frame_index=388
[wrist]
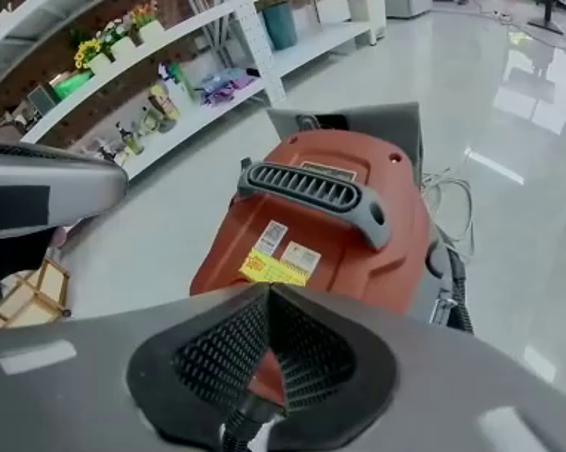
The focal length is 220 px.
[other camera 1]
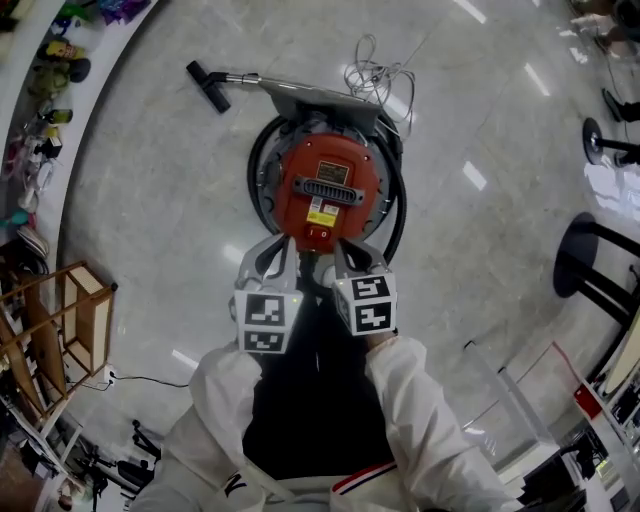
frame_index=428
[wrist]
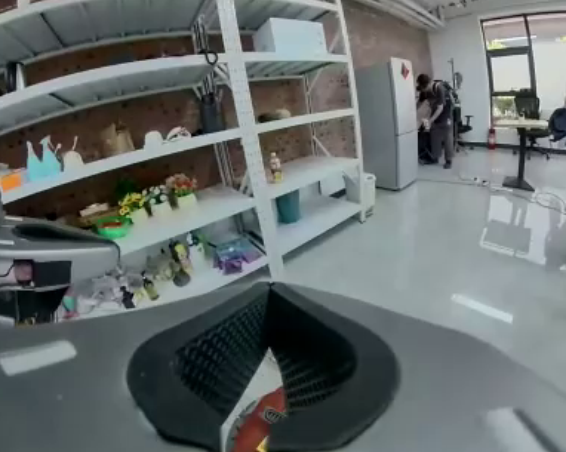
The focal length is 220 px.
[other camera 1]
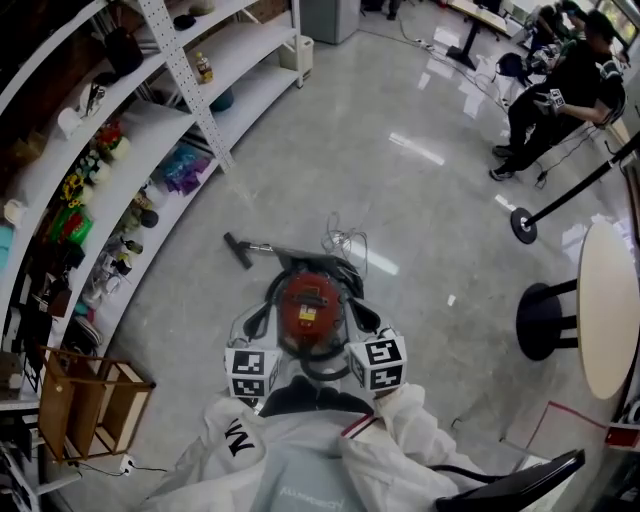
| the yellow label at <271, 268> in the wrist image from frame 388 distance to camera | 0.19 m |
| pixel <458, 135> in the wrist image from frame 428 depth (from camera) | 3.54 m |
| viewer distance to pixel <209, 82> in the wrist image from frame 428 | 1.37 m |
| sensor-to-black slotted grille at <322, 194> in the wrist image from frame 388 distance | 0.16 m |
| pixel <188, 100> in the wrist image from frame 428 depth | 1.39 m |
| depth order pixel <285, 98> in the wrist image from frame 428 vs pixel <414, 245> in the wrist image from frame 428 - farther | pixel <285, 98> in the wrist image from frame 428 |
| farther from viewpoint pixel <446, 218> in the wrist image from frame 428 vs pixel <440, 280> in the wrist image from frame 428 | pixel <446, 218> in the wrist image from frame 428 |
